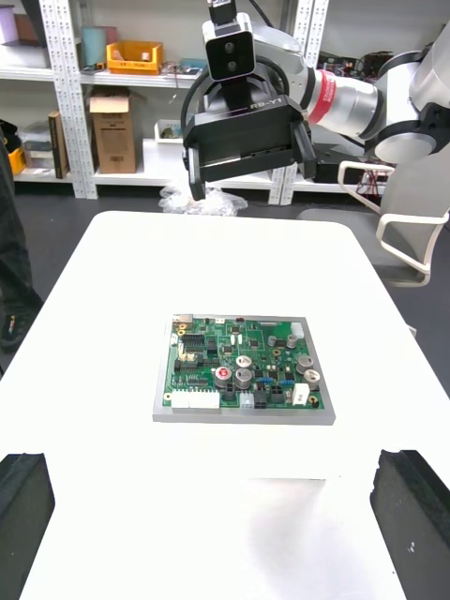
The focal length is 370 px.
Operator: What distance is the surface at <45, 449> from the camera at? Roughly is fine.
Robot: Depth: 0.50 m.
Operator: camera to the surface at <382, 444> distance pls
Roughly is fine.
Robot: About 0.53 m.
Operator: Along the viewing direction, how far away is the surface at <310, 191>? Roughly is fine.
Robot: It's roughly 2.76 m from the lens.
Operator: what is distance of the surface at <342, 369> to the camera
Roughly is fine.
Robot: I'd estimate 0.64 m.
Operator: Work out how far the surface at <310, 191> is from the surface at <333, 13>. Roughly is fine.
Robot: Best guess: 1.15 m.
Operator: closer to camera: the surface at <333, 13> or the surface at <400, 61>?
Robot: The surface at <400, 61> is closer to the camera.
